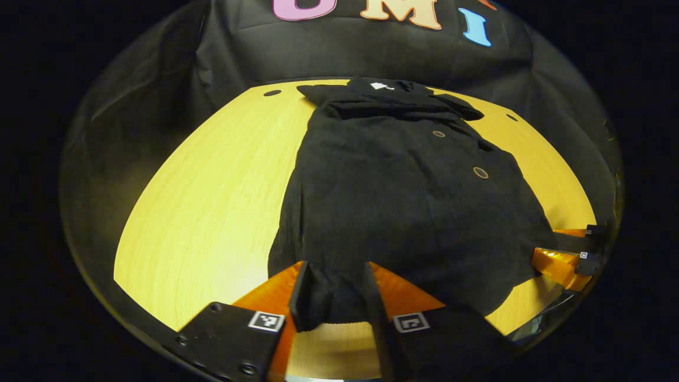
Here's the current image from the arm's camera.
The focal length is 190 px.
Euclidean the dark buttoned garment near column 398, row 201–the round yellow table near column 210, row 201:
193 mm
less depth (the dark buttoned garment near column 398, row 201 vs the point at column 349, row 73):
The dark buttoned garment near column 398, row 201
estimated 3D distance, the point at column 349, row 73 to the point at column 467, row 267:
792 mm
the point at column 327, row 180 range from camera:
179 mm
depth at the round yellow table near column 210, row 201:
170 mm
